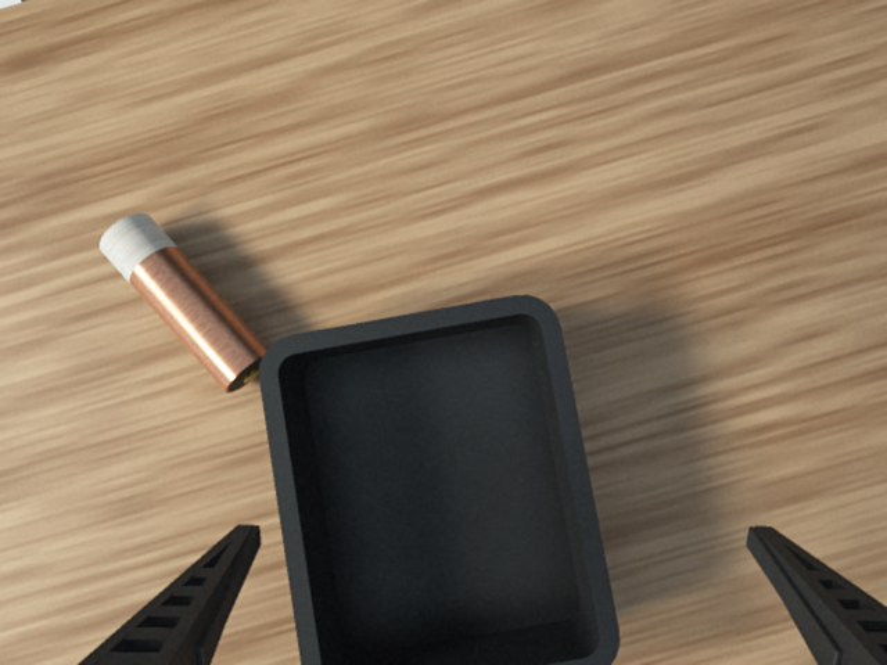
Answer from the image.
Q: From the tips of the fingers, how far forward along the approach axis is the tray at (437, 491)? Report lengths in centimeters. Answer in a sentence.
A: The fingertips would draw level with the tray at (437, 491) after a forward move of 8.4 cm.
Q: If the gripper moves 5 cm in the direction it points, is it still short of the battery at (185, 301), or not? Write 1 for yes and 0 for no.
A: 1
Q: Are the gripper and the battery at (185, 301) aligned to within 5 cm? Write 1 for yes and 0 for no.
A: 0
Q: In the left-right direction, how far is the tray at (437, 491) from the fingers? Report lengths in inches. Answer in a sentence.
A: The lateral offset of the tray at (437, 491) from the gripper fingertips is 0.7 in to the left.
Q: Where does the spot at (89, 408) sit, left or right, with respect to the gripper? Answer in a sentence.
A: From the hand's current position, the spot at (89, 408) is to the left.
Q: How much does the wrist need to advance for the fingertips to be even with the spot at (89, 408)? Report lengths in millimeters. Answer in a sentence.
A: Counting only the direction the gripper points, the spot at (89, 408) is ahead of the jaw tips by 101 mm.
